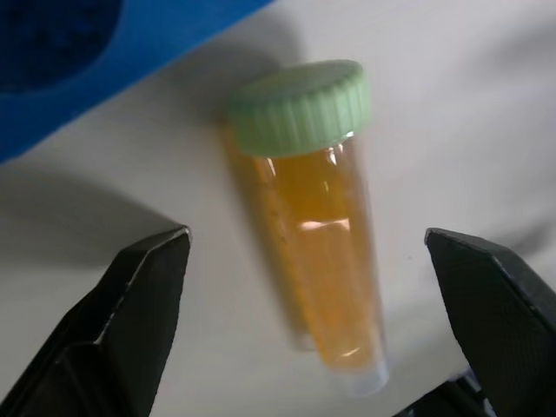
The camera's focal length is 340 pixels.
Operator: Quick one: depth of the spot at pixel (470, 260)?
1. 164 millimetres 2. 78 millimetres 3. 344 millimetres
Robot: 2
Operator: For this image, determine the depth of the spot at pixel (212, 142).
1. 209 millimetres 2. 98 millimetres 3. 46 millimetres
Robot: 2
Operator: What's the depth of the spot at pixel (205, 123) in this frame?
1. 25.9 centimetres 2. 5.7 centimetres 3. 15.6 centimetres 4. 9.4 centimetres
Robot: 4
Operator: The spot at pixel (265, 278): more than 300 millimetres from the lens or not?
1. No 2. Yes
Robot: 1
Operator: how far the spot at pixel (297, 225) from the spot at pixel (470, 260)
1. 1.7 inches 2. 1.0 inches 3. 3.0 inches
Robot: 1
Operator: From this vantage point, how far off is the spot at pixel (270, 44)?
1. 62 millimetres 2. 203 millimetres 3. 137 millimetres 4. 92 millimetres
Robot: 4
